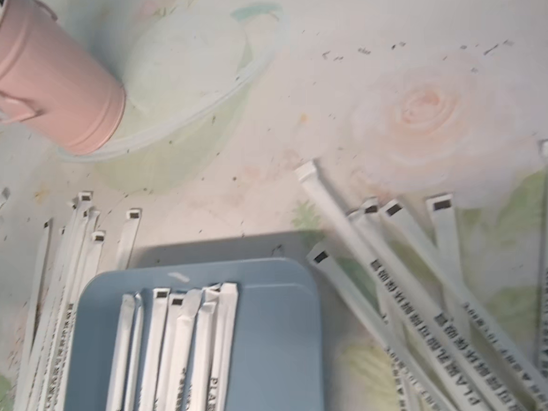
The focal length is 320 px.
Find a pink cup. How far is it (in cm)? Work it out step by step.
Location: (38, 82)
Edges: (13, 122), (73, 39)
Apparent size = √((73 - 13)² + (122 - 39)²) = 102 px
Physical size ≈ 8.9 cm
Depth = focal length × physical size / apparent size = 320 × 8.9 / 102 = 27.9 cm
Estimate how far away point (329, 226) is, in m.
0.233
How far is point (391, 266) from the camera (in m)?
0.210
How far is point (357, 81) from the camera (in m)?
0.253
